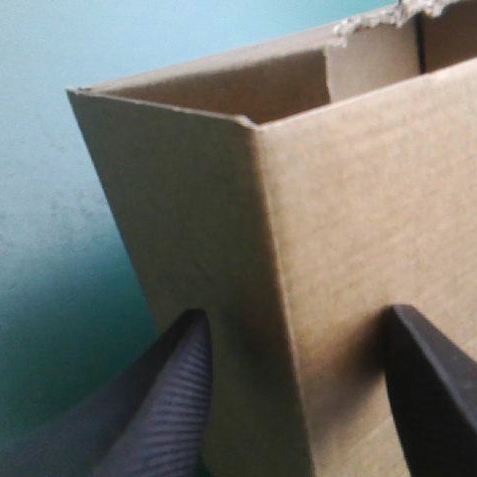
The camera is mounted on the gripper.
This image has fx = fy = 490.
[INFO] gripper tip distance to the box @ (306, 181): 5 centimetres
